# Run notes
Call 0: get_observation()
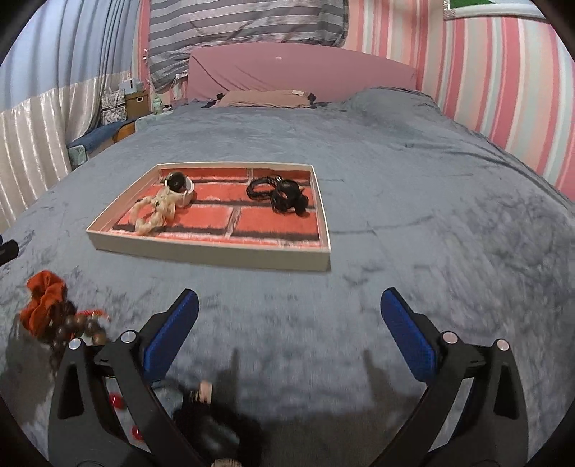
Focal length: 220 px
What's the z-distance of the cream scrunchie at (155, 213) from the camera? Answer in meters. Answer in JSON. {"result_m": 0.274}
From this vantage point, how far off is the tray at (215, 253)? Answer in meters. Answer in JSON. {"result_m": 0.225}
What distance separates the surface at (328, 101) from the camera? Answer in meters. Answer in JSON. {"result_m": 1.575}
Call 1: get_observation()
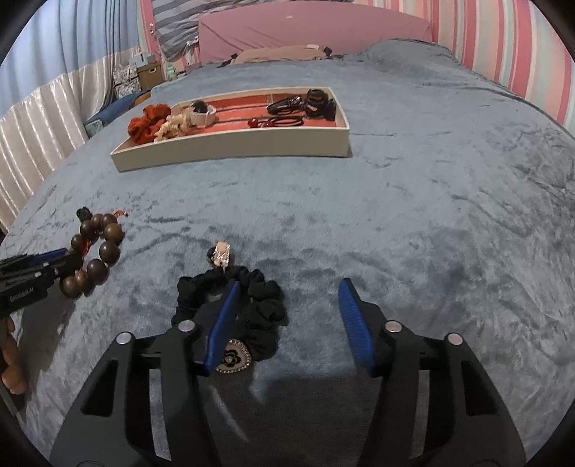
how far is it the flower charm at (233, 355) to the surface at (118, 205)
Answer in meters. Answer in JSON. {"result_m": 0.218}
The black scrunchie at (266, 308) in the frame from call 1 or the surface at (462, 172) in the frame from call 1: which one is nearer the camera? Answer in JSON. {"result": "black scrunchie at (266, 308) in the frame from call 1"}
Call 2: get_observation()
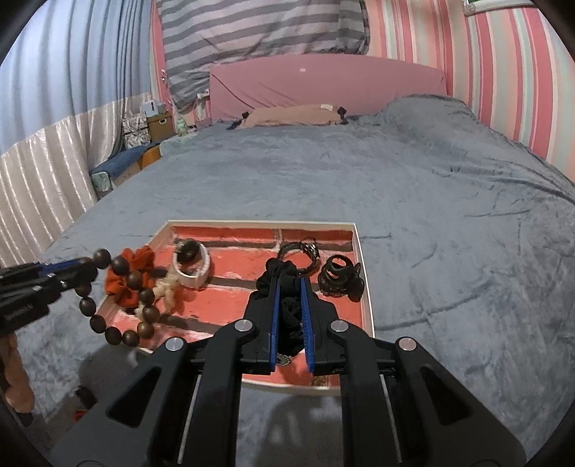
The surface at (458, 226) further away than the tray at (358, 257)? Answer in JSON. {"result": true}
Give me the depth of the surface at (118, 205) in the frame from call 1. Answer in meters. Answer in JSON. {"result_m": 0.202}
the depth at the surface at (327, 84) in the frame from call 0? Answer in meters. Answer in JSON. {"result_m": 1.506}
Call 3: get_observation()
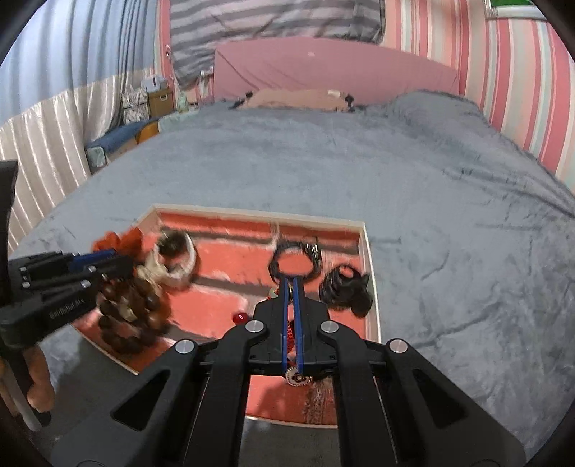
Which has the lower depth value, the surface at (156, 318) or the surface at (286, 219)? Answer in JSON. {"result": "surface at (156, 318)"}
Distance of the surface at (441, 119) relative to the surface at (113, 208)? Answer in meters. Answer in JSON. {"result_m": 1.279}
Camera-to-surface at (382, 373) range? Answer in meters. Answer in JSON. {"result_m": 0.062}
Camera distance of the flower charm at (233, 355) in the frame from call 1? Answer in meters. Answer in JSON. {"result_m": 0.099}
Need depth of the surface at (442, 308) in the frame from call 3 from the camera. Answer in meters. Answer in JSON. {"result_m": 0.210}
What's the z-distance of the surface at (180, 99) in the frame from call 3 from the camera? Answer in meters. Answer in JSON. {"result_m": 1.671}
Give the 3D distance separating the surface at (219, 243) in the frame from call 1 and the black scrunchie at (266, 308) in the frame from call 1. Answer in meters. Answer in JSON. {"result_m": 0.058}
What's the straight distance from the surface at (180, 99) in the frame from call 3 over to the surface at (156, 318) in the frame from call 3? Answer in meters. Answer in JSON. {"result_m": 2.176}
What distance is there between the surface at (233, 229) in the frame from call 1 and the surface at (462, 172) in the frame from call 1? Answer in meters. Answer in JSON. {"result_m": 0.265}
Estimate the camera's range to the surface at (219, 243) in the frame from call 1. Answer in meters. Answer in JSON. {"result_m": 0.145}
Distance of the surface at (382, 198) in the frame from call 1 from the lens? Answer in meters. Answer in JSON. {"result_m": 0.184}
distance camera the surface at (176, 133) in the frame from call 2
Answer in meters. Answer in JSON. {"result_m": 1.877}
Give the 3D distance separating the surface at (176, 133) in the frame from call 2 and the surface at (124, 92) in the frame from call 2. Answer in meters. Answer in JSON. {"result_m": 0.743}
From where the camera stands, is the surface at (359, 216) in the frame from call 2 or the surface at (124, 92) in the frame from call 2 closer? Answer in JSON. {"result": "surface at (359, 216) in the frame from call 2"}
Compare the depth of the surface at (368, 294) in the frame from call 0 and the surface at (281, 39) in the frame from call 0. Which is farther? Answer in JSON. {"result": "surface at (281, 39) in the frame from call 0"}
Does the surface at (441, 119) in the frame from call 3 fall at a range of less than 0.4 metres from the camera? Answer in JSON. {"result": false}
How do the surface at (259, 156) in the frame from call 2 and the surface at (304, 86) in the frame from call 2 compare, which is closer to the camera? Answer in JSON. {"result": "surface at (259, 156) in the frame from call 2"}
